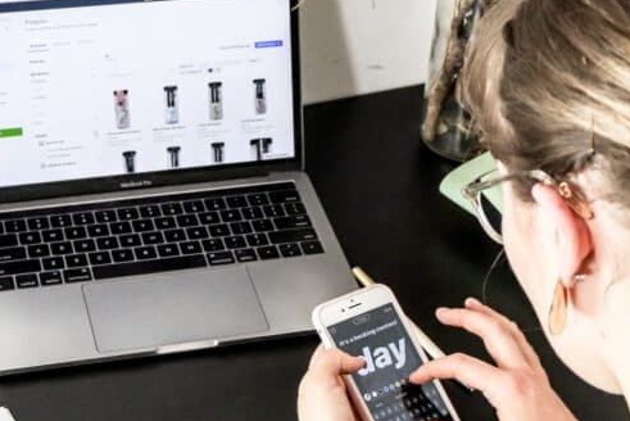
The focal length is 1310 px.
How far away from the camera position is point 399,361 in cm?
115

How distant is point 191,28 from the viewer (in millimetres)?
1302

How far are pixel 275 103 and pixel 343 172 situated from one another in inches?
4.9

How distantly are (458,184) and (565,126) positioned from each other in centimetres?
58

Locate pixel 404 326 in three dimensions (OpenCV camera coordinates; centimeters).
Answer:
(8, 10, 117)

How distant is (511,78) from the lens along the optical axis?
86 cm

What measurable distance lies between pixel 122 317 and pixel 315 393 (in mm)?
213

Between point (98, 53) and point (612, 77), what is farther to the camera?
point (98, 53)

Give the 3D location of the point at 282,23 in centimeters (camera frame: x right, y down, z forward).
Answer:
(-3, -19, 134)

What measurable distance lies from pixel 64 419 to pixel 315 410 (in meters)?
0.21

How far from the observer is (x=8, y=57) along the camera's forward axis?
49.7 inches

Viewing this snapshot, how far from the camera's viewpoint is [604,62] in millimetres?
782

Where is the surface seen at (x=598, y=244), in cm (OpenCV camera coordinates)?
(18, 2, 84)

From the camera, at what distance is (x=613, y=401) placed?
116cm

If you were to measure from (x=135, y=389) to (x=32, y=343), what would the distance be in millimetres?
102

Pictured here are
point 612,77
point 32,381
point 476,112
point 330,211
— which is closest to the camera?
point 612,77

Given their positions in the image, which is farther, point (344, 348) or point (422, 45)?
point (422, 45)

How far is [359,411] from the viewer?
43.6 inches

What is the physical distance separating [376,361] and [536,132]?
1.21 feet

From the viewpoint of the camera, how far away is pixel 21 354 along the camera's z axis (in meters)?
1.16

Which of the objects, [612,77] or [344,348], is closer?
[612,77]

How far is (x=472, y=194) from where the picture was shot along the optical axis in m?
0.98

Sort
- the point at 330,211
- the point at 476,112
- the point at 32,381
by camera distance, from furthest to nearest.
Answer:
the point at 330,211, the point at 32,381, the point at 476,112
